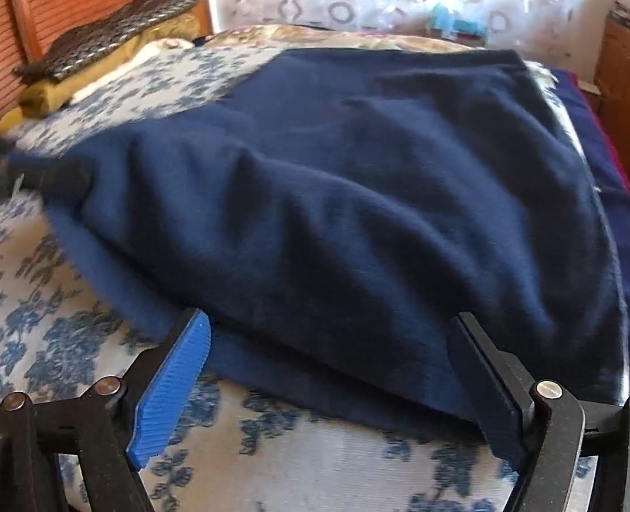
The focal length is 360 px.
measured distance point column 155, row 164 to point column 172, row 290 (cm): 5.5
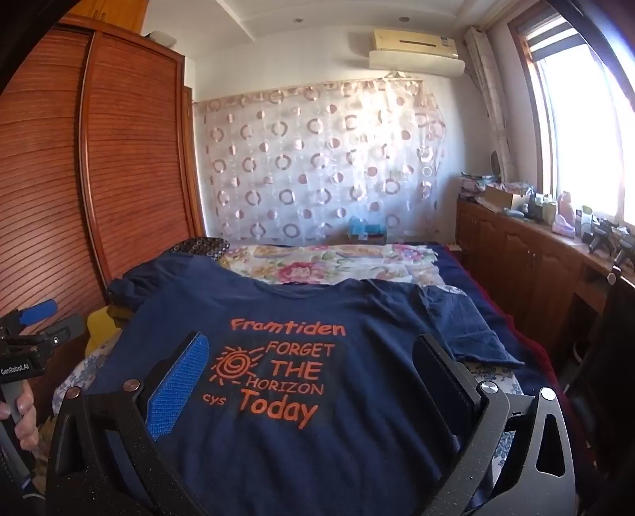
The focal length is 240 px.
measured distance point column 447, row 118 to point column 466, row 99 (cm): 33.0
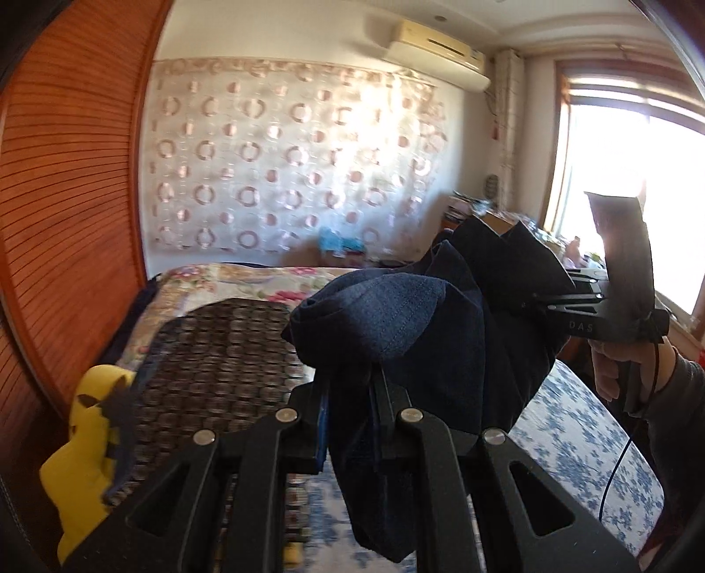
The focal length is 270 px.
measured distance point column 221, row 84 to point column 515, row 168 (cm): 230.0
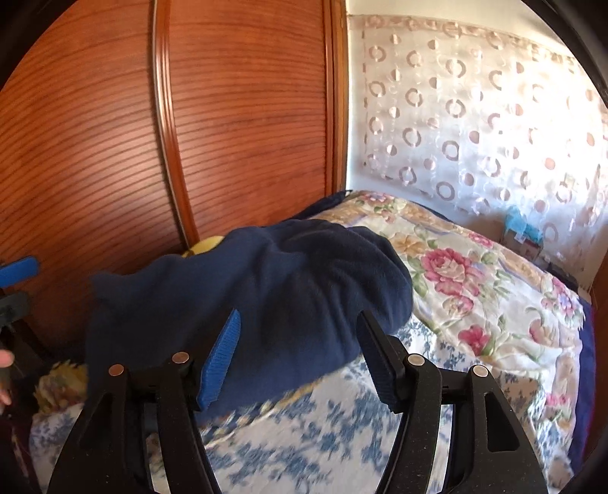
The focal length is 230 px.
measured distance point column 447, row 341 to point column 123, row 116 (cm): 100.5
